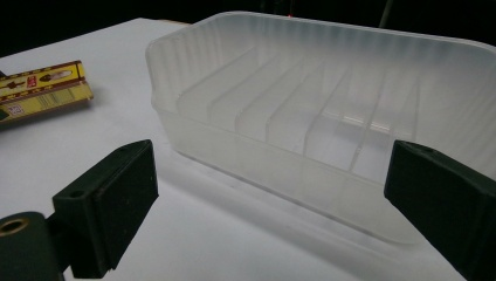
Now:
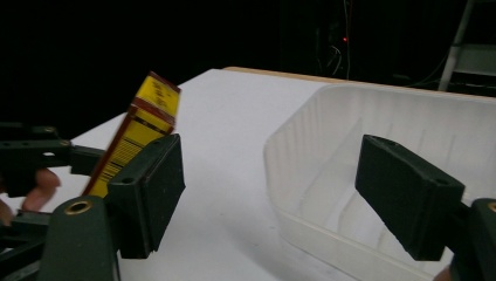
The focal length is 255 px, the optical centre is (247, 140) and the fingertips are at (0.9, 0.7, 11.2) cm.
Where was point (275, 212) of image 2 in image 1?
[161, 120]
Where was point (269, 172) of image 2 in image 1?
[155, 78]
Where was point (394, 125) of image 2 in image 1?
[285, 54]
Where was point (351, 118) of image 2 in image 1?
[248, 48]
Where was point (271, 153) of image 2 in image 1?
[157, 58]
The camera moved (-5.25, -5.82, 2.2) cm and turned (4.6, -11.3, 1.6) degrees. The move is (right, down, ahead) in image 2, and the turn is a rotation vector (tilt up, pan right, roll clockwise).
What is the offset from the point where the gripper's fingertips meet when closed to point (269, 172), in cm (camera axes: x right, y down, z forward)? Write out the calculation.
In image 1: (155, 78)
Lens distortion: small
With the camera's turn undone = (155, 78) rotated by (-4.6, 11.3, -1.6) degrees = (208, 104)
Parallax in y = 104 - 172 = -68 px
Pixels from centre = 104 - 140 = -36 px
Depth = (focal length * move down - pixels from centre * move ahead) / parallax = (255 * (-5.82) - (-36) * 2.2) / (-68) = (-1484.1 - (-79.2)) / (-68) = -1404.9 / (-68) = 20.7 cm
Right of the camera = (x - centre x) * depth / focal length = (269 - 247) * 20.7 / 255 = 1.8 cm
Down from the camera = (y - centre y) * depth / focal length = (172 - 140) * 20.7 / 255 = 2.6 cm
Offset = (right, down, depth) - fingertips = (1.8, 2.6, 20.7) - (0.9, 0.7, 11.2) = (0.9, 1.9, 9.5) cm
Would the fingertips close on that exact spot? no
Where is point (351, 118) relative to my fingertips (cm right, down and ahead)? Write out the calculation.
In image 1: (248, 48)
Lens distortion: small
With the camera's turn undone = (248, 48) rotated by (-4.6, 11.3, -1.6) degrees = (296, 68)
Parallax in x = 296 - 351 = -55 px
Pixels from centre = 296 - 247 = 49 px
Depth = (focal length * move right - pixels from centre * move ahead) / parallax = (255 * (-5.25) - 49 * 2.2) / (-55) = (-1338.75 - 107.8) / (-55) = -1446.55 / (-55) = 26.3 cm
Right of the camera = (x - centre x) * depth / focal length = (351 - 247) * 26.3 / 255 = 10.7 cm
Down from the camera = (y - centre y) * depth / focal length = (118 - 140) * 26.3 / 255 = -2.3 cm
Offset = (right, down, depth) - fingertips = (10.7, -2.3, 26.3) - (0.9, 0.7, 11.2) = (9.8, -3.0, 15.1) cm
Would the fingertips close on that exact spot? no
